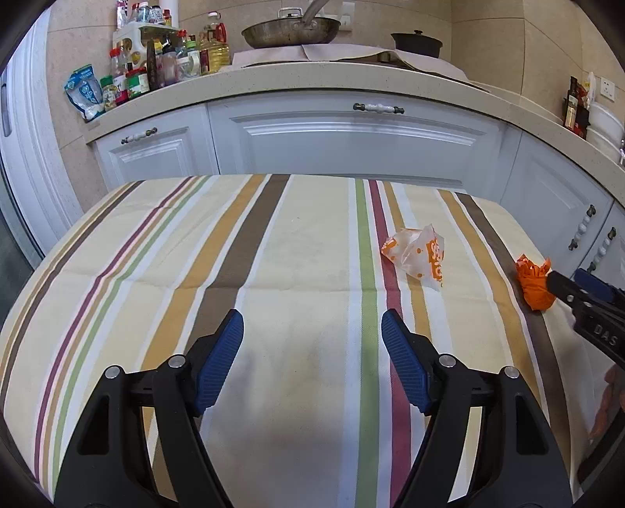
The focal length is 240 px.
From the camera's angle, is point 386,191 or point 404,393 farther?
point 386,191

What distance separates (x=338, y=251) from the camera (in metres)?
0.225

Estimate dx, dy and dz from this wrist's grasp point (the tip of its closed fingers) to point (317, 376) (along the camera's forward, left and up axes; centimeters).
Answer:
(0.8, -0.3, -4.4)

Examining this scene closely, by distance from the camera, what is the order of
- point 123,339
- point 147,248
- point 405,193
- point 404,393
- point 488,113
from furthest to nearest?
point 488,113
point 405,193
point 147,248
point 123,339
point 404,393

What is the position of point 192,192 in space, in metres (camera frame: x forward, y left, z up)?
(0.329, 0.186, 0.093)

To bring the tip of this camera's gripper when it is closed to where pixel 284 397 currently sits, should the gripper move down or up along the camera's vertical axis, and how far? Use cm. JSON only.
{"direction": "down", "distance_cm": 5.4}

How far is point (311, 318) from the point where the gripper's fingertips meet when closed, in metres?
0.043

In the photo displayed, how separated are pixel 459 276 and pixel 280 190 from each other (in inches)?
9.57

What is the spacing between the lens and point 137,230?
0.858 feet

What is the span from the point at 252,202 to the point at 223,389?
22.5 centimetres

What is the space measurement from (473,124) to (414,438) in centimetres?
68.6

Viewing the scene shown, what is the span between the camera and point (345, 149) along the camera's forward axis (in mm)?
534

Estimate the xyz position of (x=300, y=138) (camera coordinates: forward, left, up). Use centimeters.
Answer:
(51.4, 3.0, 26.4)

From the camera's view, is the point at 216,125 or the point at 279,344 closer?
the point at 279,344

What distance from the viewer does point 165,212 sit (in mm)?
291

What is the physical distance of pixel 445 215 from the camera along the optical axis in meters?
0.273

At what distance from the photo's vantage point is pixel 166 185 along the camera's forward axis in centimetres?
36.1

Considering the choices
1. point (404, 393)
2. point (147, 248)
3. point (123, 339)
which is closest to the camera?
point (404, 393)

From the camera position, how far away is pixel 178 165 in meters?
0.520

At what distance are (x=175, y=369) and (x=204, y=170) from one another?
1.918 feet

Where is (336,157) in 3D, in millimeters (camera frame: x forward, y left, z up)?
(546, -54, 229)

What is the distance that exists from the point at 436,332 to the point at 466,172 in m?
0.622

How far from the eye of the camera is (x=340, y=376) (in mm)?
138

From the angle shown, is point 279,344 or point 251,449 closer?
point 251,449

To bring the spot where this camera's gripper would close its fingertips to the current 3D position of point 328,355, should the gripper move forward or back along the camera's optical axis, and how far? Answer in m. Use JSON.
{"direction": "forward", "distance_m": 0.019}

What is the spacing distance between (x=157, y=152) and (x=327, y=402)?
0.650m

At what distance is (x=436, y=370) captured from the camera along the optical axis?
7.2 centimetres
